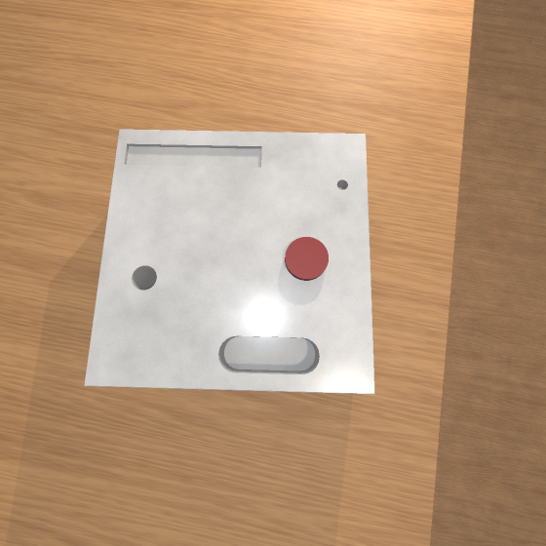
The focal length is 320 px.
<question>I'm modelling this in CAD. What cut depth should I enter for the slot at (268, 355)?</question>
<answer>about 1.1 inches</answer>
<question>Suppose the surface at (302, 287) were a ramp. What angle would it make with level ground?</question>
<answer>about 0°</answer>
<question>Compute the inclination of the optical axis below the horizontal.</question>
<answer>about 78°</answer>
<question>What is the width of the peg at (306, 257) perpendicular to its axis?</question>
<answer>about 1.3 inches</answer>
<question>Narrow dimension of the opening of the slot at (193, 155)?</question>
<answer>about 0.8 inches</answer>
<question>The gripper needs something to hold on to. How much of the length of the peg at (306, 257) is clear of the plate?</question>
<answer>about 0.3 inches</answer>
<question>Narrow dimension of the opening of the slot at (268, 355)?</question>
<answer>about 1.1 inches</answer>
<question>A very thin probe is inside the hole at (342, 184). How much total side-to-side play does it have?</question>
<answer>about 0.4 inches</answer>
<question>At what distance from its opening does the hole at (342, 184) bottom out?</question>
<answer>about 0.5 inches</answer>
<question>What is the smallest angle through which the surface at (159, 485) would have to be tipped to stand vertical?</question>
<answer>about 90°</answer>
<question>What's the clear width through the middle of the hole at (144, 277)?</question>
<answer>about 0.8 inches</answer>
